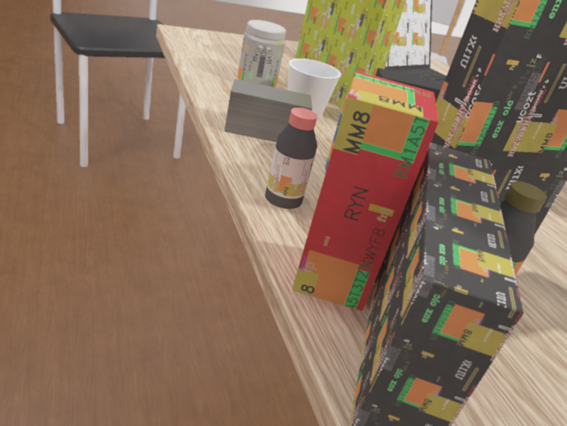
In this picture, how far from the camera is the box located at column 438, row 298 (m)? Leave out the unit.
0.281
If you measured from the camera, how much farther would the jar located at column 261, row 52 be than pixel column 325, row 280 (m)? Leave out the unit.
0.411
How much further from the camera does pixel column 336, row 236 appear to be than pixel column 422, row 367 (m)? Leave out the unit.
0.132
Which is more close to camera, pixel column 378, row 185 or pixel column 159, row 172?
pixel column 378, row 185
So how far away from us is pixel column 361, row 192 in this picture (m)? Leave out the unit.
0.413
